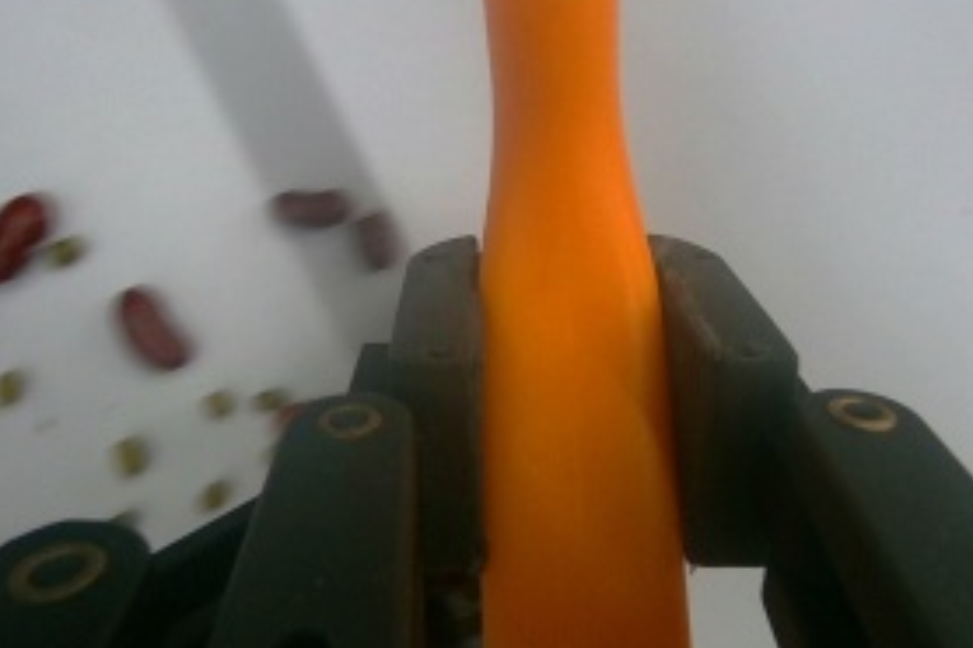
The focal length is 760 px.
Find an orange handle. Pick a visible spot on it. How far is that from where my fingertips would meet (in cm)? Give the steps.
Where the fingertips would meet: at (562, 355), depth ≈ 11.2 cm
Orange handle: at (558, 243), depth ≈ 8.2 cm
Forward = object depth - fingertip depth = 8.2 - 11.2 = -3.0 cm
Right of the fingertips ≈ -0.3 cm
Down from the fingertips ≈ -1.4 cm
Straight-line distance = √(forward² + right² + down²) = √((-3.0)² + (-0.3)² + (-1.4)²) = 3.3 cm
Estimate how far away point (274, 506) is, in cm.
6.1
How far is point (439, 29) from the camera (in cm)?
15.9
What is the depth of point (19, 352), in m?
0.125
